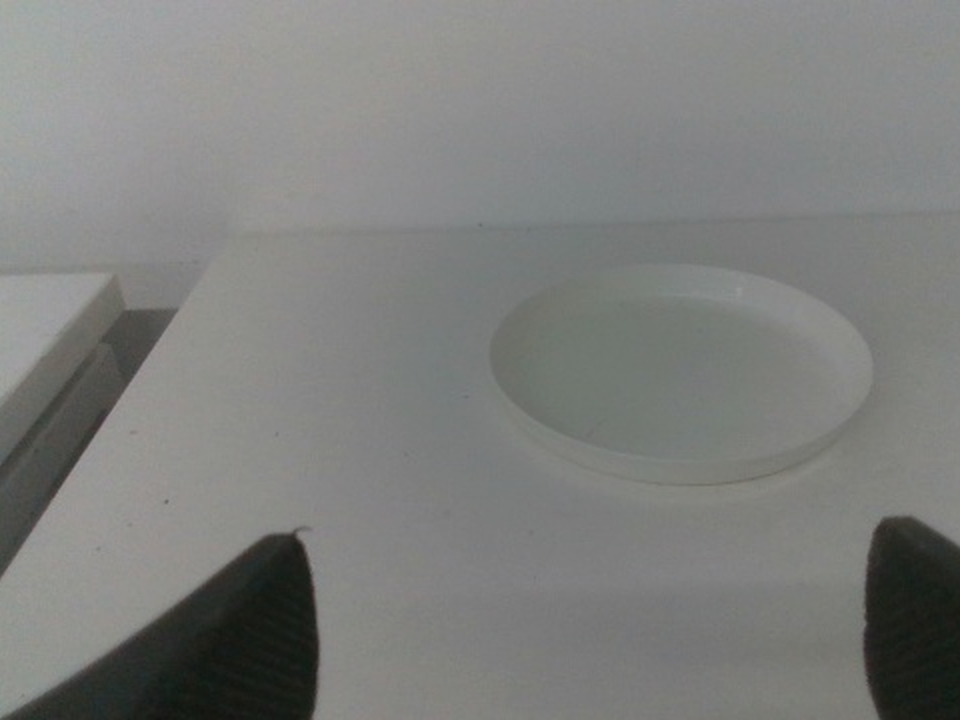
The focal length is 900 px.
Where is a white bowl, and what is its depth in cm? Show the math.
Pixel: (685, 373)
Endpoints: (493, 374), (871, 374)
Size in the image = 871 − 493 = 378 px
Physical size ≈ 17.9 cm
Depth = focal length × physical size / size in the image = 900 × 17.9 / 378 = 42.6 cm
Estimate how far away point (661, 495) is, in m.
0.38
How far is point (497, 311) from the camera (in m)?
0.52
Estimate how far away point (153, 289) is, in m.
0.64
